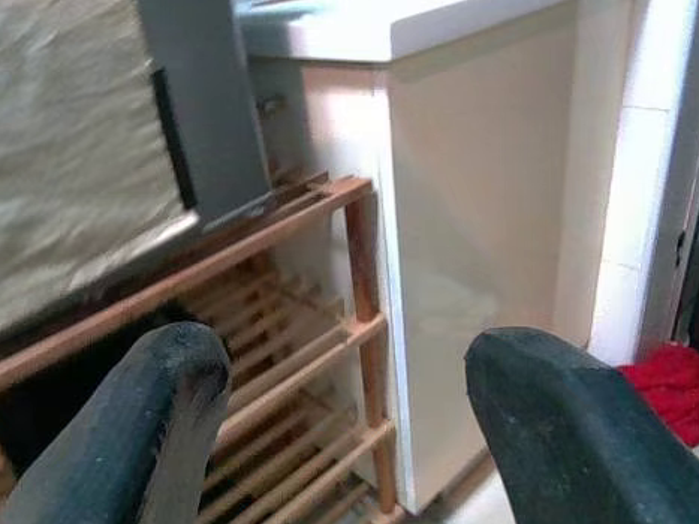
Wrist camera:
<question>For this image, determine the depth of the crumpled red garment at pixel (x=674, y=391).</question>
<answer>The picture puts the crumpled red garment at pixel (x=674, y=391) at a depth of 1021 mm.</answer>
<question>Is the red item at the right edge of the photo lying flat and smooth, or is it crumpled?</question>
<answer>The red item is crumpled.</answer>
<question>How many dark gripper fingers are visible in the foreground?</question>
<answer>Two dark gripper fingers are visible in the foreground.</answer>
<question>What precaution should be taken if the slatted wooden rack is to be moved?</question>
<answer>The large grey object resting on top should be removed first so that it does not slide or fall.</answer>
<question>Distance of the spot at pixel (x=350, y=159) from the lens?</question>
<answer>In camera coordinates, the spot at pixel (x=350, y=159) has a depth of 644 mm.</answer>
